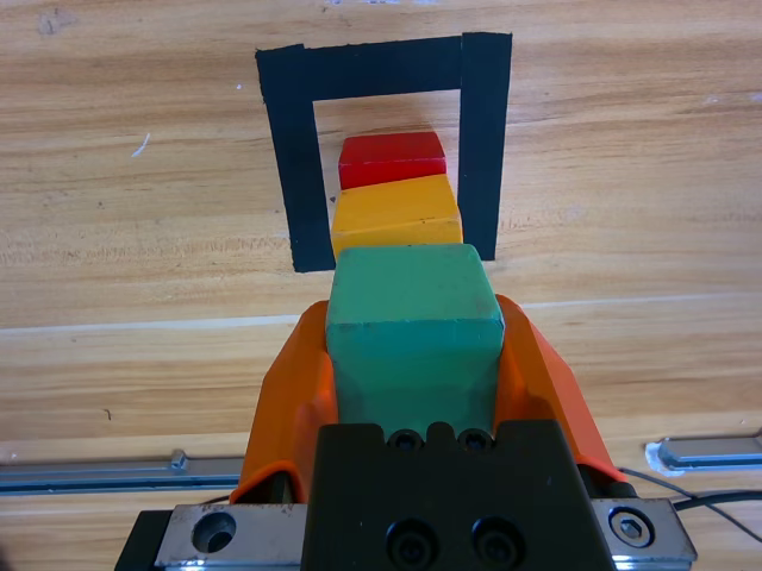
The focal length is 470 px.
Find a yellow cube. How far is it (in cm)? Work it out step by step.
Pixel: (397, 213)
Edges: (332, 226), (457, 206)
Span in the image = sqrt((457 - 332)^2 + (226 - 206)^2) = 127 px
Real span ≈ 4.0 cm
Depth = focal length * real span / span in the image = 470 * 4.0 / 127 = 14.8 cm
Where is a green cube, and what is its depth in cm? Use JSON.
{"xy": [411, 318], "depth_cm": 10.9}
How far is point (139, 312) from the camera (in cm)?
25.6
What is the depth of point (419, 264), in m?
0.13
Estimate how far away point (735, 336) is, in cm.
26.3
